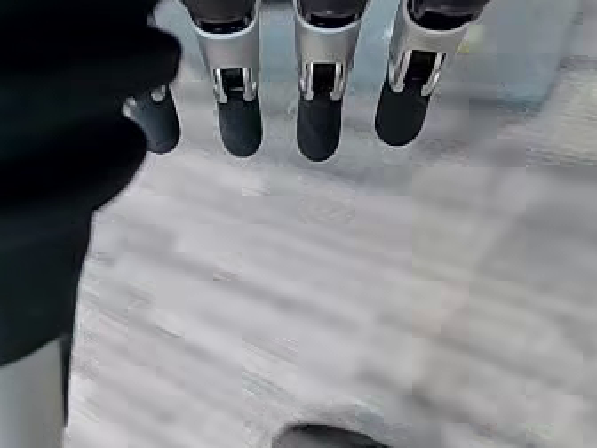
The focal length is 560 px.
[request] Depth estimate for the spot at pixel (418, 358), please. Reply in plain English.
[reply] I'd say 61.3 cm.
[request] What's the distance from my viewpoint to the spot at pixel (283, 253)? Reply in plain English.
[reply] It's about 71.9 cm away.
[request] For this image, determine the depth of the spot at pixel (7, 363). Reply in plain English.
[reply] 6.7 cm or so.
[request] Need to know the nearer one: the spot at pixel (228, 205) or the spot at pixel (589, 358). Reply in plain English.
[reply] Should be the spot at pixel (589, 358).
